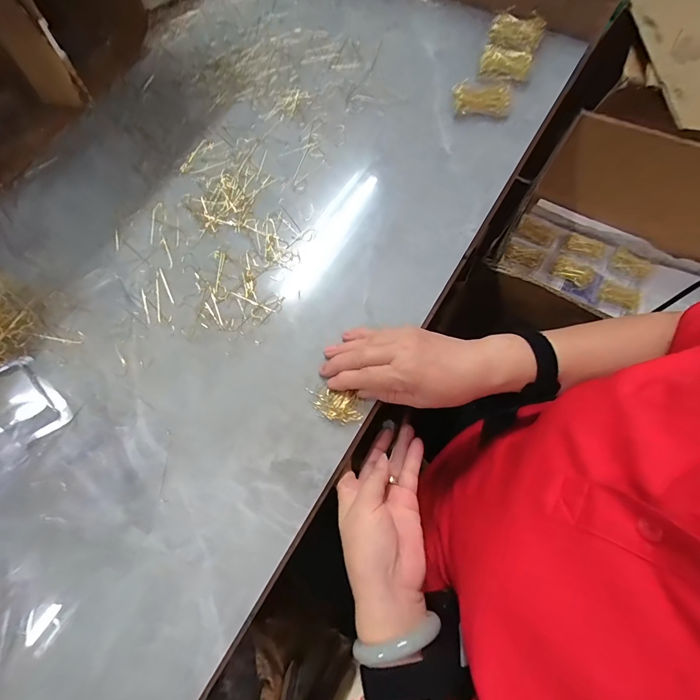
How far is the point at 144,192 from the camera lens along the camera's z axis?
451 mm

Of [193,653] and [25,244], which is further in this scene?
[25,244]

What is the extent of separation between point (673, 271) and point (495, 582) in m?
0.771

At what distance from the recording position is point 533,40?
0.491m

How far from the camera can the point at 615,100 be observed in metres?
0.605

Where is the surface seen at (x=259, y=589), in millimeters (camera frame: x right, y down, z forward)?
(-77, 205, 308)

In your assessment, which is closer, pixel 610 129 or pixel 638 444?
pixel 638 444

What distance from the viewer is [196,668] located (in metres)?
0.287

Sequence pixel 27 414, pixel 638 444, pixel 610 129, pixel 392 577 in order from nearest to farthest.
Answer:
pixel 638 444, pixel 392 577, pixel 27 414, pixel 610 129

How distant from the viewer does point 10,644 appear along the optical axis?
0.300m

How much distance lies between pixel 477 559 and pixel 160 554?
0.875 ft

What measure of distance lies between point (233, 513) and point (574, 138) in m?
0.728

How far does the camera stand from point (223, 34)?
21.91 inches

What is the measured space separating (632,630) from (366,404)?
0.765ft

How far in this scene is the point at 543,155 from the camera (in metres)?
0.748

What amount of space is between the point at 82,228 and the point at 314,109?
337 mm

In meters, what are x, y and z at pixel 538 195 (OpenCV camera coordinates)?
(0.373, -0.307, 0.712)

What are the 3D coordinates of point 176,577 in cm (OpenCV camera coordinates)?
(-15.0, 19.7, 31.1)

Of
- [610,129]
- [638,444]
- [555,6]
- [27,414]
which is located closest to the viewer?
[638,444]

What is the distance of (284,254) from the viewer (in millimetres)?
412

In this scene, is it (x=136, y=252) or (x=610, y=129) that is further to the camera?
(x=610, y=129)

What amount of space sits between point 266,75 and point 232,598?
25.53 inches

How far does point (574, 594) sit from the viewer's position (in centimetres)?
18.9
